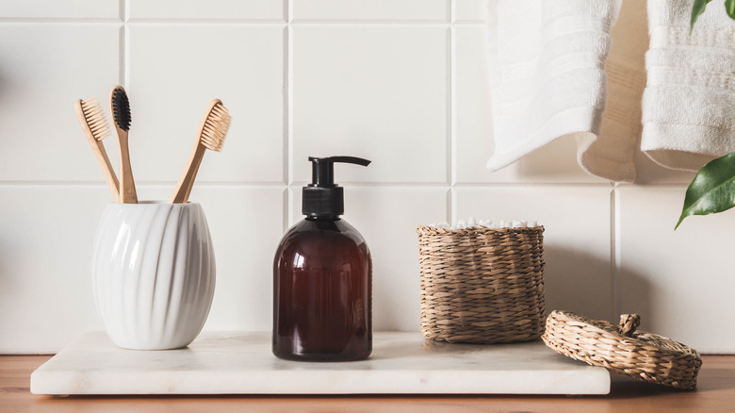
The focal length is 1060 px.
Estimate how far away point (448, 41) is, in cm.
93.4
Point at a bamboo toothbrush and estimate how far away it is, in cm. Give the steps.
Location: (122, 132)
Endpoints: (118, 86), (129, 203)
Apparent size = sqrt((129 - 118)^2 + (203 - 86)^2) = 118 px
Physical size ≈ 9.3 cm
Depth = focal length * physical size / apparent size = 1060 * 9.3 / 118 = 83.5 cm
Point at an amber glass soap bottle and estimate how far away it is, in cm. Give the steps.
Location: (322, 277)
Endpoints: (320, 360), (326, 158)
Apparent size = sqrt((326 - 320)^2 + (360 - 158)^2) = 202 px
Physical size ≈ 15.1 cm
Depth = focal length * physical size / apparent size = 1060 * 15.1 / 202 = 79.2 cm
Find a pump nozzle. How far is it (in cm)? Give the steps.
Location: (326, 187)
Endpoints: (312, 216), (340, 156)
Apparent size = sqrt((340 - 312)^2 + (216 - 156)^2) = 66 px
Physical size ≈ 5.0 cm
Depth = focal length * physical size / apparent size = 1060 * 5.0 / 66 = 80.3 cm
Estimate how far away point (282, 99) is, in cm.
93.2
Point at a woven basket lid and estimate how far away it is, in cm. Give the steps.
Location: (624, 349)
Endpoints: (547, 324), (697, 371)
Apparent size = sqrt((697 - 547)^2 + (371 - 324)^2) = 157 px
Physical size ≈ 11.4 cm
Depth = focal length * physical size / apparent size = 1060 * 11.4 / 157 = 77.0 cm
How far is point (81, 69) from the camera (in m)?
0.929
